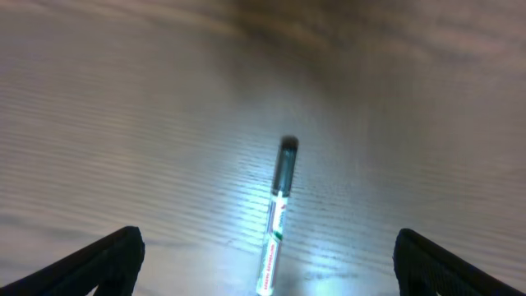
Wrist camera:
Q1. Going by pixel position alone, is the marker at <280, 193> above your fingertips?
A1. yes

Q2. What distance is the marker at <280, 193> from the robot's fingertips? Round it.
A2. 4 inches

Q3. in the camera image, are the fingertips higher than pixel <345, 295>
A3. yes

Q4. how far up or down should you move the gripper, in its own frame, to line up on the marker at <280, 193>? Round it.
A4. down: 2 inches

